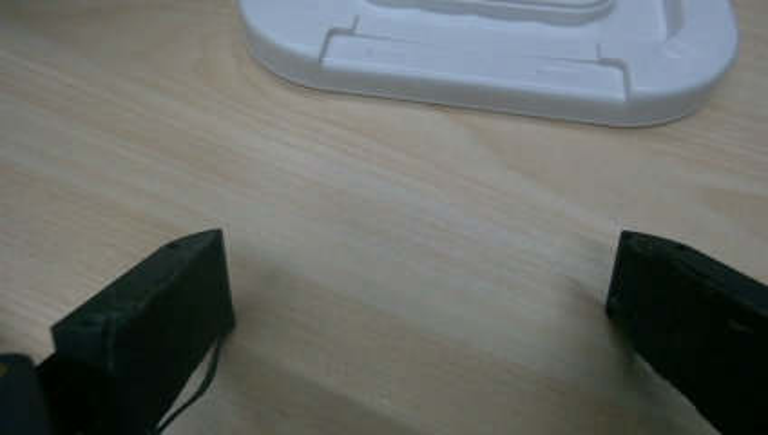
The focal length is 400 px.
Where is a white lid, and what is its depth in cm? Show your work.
Position in the image: (489, 49)
Opposite edges: (259, 63), (730, 63)
Span in pixels = 730 - 259 = 471 px
Physical span ≈ 14.7 cm
Distance = focal length * physical span / span in pixels = 400 * 14.7 / 471 = 12.5 cm
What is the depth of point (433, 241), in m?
0.106
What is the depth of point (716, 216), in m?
0.109
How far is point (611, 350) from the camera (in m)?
0.093
